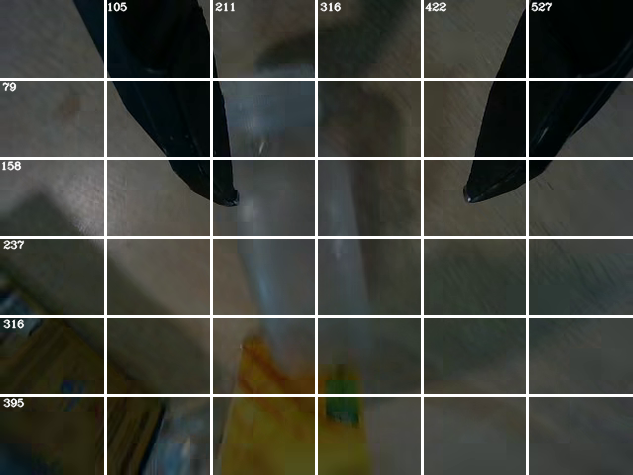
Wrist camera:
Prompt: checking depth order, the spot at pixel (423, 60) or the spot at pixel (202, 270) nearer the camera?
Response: the spot at pixel (423, 60)

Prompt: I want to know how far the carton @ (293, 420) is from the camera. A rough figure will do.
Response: around 18 centimeters

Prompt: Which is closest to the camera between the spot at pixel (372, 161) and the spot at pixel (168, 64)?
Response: the spot at pixel (168, 64)

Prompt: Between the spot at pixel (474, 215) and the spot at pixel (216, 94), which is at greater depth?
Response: the spot at pixel (474, 215)

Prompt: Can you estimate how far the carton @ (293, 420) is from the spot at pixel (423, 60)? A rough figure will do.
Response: around 16 centimeters

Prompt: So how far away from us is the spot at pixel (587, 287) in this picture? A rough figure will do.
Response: around 21 centimeters

